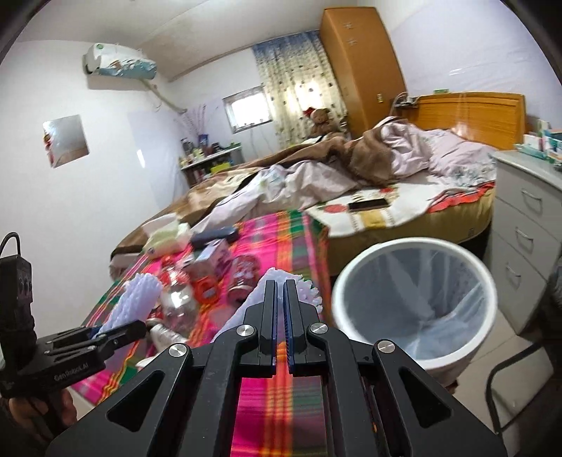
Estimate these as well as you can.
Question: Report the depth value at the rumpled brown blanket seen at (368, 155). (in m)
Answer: roughly 0.881 m

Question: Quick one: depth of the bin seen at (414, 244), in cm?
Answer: roughly 31.4 cm

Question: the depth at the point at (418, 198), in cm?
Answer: roughly 66.6 cm

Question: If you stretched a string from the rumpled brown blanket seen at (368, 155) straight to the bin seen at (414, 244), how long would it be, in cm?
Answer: roughly 70.7 cm

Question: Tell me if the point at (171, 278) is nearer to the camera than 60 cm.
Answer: yep

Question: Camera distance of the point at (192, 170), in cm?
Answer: roughly 253.1 cm

